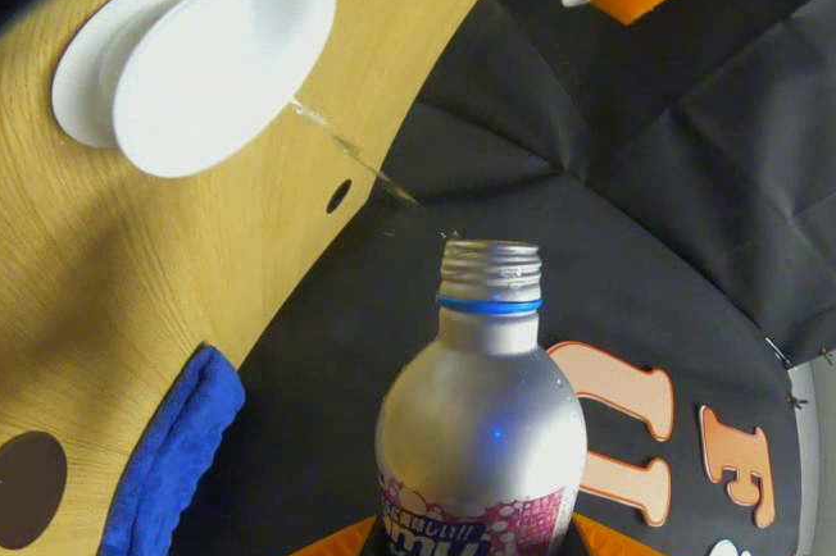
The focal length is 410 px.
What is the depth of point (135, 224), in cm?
15.0
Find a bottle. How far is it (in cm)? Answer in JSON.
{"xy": [481, 424], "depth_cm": 9.2}
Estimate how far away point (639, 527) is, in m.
0.517
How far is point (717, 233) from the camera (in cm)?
81.7
